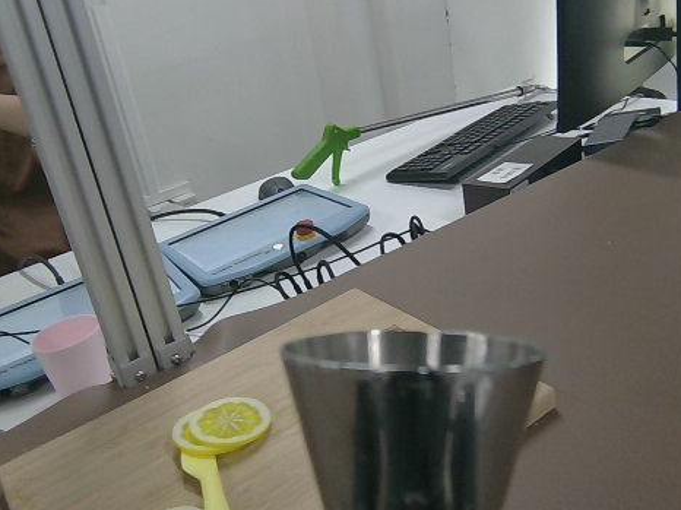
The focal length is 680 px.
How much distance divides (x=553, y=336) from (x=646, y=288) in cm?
10.8

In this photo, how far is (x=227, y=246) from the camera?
1.062 m

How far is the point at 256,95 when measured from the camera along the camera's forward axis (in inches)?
108.04

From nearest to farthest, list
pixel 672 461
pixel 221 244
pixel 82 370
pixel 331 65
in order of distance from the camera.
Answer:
pixel 672 461, pixel 82 370, pixel 221 244, pixel 331 65

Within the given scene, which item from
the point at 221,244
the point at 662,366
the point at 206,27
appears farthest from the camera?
the point at 206,27

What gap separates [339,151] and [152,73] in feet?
4.810

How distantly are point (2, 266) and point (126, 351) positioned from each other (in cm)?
111.2

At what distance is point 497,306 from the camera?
0.614 metres

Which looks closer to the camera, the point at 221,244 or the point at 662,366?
the point at 662,366

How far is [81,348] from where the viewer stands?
29.54 inches

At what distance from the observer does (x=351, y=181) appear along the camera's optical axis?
51.33 inches

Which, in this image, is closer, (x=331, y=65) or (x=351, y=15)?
(x=351, y=15)

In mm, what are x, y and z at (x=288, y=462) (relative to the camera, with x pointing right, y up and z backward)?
(-34, -137, -454)

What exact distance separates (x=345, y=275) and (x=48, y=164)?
32.0cm

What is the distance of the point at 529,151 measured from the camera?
3.568 feet

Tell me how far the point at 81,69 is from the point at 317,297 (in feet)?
1.003

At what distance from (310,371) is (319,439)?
0.012 m

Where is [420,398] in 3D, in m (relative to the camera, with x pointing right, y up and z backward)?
(0.013, -0.024, -0.114)

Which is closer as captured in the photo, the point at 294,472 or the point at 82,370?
the point at 294,472

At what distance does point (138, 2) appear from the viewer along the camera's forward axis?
7.833ft

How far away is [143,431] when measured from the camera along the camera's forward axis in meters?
0.513

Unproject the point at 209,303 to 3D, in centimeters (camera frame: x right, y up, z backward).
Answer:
(-17.8, -6.6, -93.3)

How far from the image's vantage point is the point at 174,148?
261.1cm
